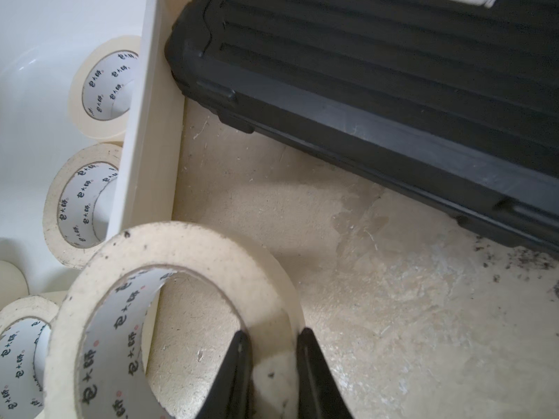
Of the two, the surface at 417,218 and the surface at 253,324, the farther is the surface at 417,218.
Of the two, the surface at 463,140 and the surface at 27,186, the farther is the surface at 27,186.
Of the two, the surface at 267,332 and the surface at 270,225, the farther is the surface at 270,225.
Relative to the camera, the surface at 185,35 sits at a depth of nineteen centimetres.
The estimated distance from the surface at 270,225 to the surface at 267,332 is fifteen centimetres.
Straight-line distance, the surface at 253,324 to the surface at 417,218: eighteen centimetres.
